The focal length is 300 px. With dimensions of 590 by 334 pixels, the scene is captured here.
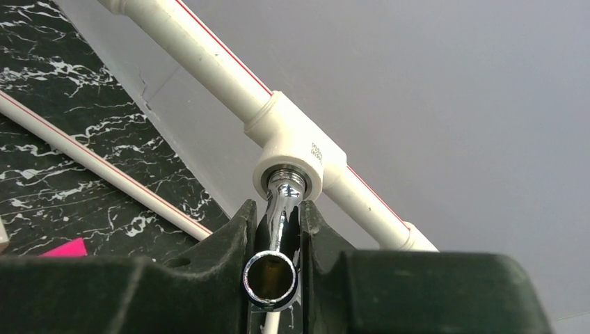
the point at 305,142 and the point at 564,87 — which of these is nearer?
the point at 305,142

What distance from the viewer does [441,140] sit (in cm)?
50.6

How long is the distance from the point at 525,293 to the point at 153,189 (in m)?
0.59

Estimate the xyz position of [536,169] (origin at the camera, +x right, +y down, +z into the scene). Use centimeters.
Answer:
(38.6, -0.1, 47.7)

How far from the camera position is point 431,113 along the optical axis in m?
0.50

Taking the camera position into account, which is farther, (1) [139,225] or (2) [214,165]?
(2) [214,165]

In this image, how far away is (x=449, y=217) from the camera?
21.40 inches

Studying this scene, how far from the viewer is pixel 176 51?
152mm

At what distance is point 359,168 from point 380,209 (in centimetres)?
36.3

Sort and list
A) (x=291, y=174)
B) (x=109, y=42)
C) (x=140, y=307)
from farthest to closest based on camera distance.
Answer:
(x=109, y=42) → (x=291, y=174) → (x=140, y=307)

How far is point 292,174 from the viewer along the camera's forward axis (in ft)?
0.50

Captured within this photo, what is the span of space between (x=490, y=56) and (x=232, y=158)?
18.98 inches

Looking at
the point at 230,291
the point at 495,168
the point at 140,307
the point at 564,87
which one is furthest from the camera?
the point at 495,168

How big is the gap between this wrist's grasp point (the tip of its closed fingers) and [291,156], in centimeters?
2.5

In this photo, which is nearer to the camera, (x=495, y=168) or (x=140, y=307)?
(x=140, y=307)

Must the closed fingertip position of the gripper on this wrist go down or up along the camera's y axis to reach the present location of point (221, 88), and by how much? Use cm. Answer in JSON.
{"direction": "up", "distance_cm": 6.1}

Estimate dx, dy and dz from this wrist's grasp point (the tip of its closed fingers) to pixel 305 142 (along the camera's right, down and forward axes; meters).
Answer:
(0.013, -0.032, 0.012)

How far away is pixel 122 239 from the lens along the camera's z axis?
45.7 centimetres

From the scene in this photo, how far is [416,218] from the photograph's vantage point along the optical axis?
56.1cm

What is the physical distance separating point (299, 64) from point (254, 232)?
462mm

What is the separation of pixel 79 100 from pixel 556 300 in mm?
928

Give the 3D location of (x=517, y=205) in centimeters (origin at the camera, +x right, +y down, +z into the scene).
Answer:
(37.5, 6.0, 50.3)

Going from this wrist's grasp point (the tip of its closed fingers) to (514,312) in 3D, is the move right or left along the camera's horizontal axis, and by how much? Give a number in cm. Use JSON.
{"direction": "right", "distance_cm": 3.0}

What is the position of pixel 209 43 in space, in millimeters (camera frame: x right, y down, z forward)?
(-44, -65, 153)

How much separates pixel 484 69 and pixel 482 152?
13.1cm

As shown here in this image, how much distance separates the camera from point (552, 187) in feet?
1.57

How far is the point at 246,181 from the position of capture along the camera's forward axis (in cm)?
63.6
